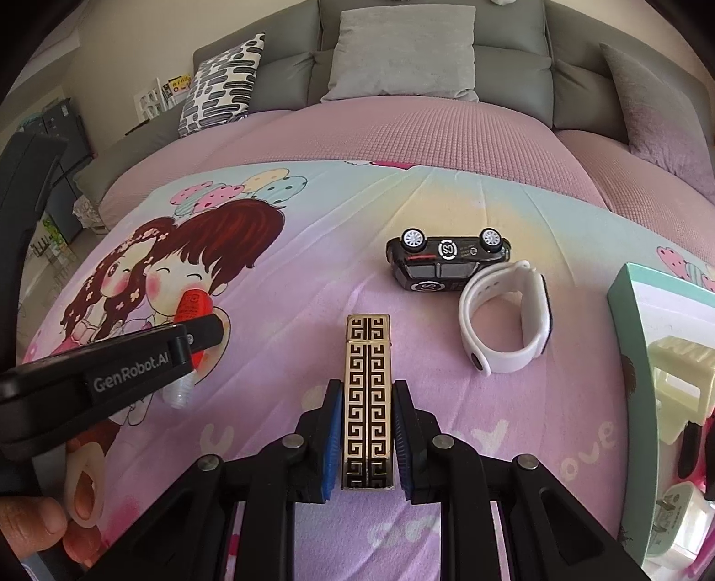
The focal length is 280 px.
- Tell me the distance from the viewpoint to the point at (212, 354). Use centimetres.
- 15.5 cm, roughly.
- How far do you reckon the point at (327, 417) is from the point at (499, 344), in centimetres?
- approx 9.7 cm
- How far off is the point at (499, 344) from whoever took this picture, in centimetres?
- Maybe 13.3 cm.
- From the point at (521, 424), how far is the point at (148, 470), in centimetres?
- My estimate is 20.2 cm.
